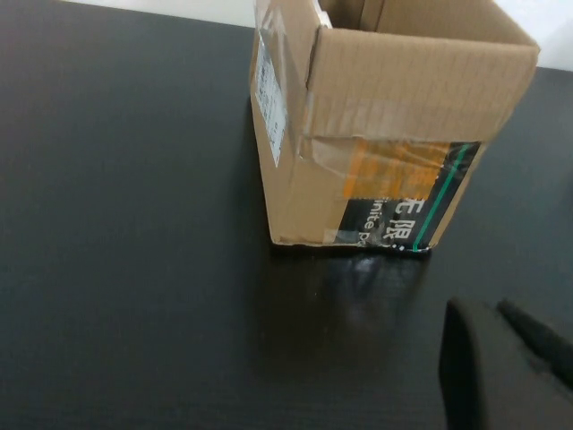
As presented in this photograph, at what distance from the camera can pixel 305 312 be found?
0.278m

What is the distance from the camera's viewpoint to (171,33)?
50.3cm

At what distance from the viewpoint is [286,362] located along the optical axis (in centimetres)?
25.5

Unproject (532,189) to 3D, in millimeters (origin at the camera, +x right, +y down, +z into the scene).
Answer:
(179, -27, 394)

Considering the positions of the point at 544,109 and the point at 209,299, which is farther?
the point at 544,109

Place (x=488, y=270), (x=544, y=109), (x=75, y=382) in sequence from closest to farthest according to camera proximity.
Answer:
1. (x=75, y=382)
2. (x=488, y=270)
3. (x=544, y=109)

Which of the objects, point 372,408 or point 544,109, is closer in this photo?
point 372,408

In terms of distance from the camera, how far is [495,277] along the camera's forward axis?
31.8 cm

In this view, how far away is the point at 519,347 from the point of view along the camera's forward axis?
0.289ft

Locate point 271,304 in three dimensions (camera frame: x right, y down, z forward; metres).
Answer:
(-0.006, 0.040, 0.281)

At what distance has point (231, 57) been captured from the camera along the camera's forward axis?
0.485 metres

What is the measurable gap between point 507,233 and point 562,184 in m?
0.089

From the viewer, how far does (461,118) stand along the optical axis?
0.249 m

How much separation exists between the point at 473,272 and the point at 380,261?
2.17 inches

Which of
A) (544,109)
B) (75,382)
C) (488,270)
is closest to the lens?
(75,382)

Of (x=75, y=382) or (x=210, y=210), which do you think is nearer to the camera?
(x=75, y=382)

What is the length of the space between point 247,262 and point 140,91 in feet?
0.634

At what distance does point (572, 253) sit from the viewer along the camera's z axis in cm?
34.3

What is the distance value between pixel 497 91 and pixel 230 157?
18.6cm

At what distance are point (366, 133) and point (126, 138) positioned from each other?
189 millimetres

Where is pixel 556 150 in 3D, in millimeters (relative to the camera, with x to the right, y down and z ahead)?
(219, -61, 441)

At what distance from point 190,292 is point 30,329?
0.074 meters

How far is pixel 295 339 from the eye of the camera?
265mm
